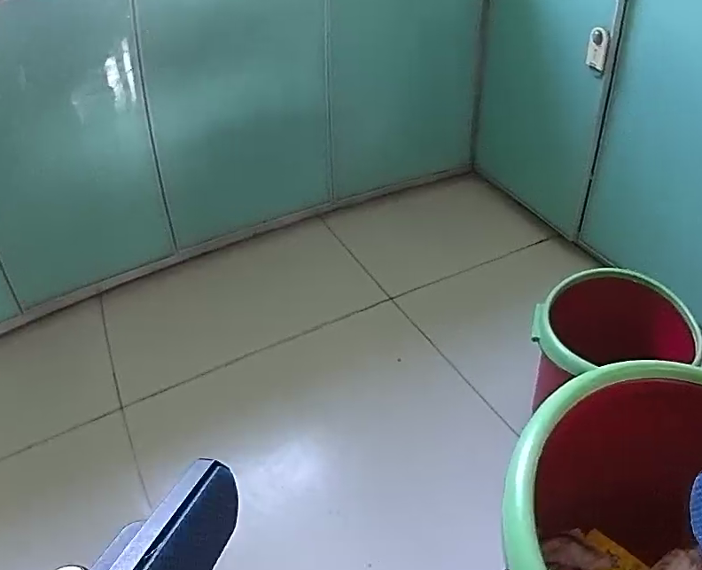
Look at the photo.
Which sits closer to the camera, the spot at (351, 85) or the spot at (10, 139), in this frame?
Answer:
The spot at (10, 139)
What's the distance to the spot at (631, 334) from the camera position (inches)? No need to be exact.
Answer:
32 inches
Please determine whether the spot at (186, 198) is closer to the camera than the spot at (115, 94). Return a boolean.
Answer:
False
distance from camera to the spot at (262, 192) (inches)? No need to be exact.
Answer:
50 inches
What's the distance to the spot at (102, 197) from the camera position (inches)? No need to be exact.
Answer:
42 inches
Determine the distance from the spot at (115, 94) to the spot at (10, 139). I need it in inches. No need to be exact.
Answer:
9 inches
